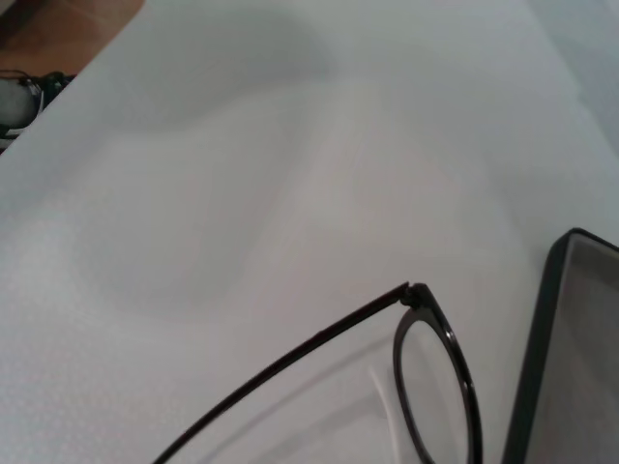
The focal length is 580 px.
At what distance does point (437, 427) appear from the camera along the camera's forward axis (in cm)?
24.2

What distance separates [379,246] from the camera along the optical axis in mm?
271

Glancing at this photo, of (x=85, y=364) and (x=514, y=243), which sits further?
(x=514, y=243)

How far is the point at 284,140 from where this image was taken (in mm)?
283

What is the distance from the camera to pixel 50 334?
218 millimetres

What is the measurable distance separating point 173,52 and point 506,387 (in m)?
0.22

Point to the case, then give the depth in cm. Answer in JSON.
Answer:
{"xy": [562, 358], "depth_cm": 26.8}

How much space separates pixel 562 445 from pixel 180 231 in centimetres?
18.6

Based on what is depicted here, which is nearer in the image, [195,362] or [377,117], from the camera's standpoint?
[195,362]

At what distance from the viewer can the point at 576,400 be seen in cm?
26.1

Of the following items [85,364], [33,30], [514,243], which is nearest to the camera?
[85,364]

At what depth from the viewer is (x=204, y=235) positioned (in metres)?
0.25

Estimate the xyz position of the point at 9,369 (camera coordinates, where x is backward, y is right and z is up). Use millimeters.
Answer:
(-209, -108, -48)

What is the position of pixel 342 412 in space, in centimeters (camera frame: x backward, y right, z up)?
(-23.3, 1.1, -7.1)

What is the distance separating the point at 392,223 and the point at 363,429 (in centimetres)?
9.6

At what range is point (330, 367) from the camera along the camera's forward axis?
0.24 meters

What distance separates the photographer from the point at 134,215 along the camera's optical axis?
24.7 centimetres

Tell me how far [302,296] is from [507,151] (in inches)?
5.79

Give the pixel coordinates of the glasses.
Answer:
(435,386)
